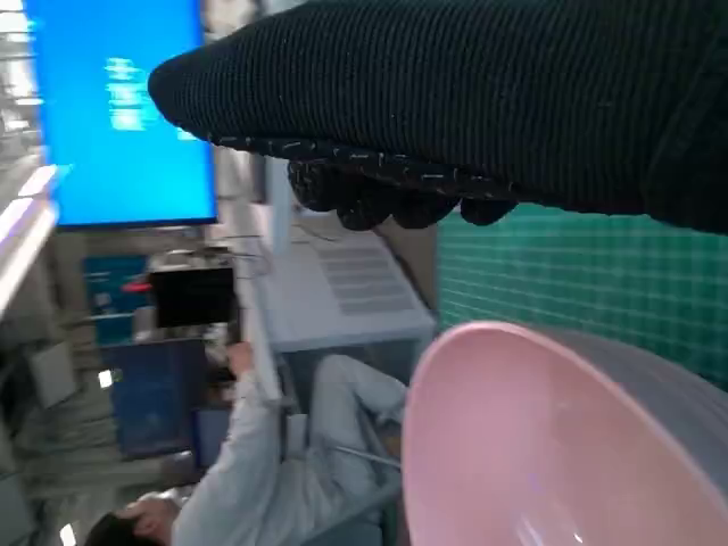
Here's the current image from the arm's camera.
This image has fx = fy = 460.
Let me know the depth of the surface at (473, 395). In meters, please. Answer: Approximately 0.197 m.
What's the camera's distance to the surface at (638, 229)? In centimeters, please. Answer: Approximately 30.7 cm.
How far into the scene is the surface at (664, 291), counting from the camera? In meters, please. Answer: Approximately 0.294 m.
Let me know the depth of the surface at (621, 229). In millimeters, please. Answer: Approximately 320 mm.
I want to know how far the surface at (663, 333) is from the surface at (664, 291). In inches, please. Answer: Approximately 1.1 in.
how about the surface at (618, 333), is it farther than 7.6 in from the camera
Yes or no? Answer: Yes.
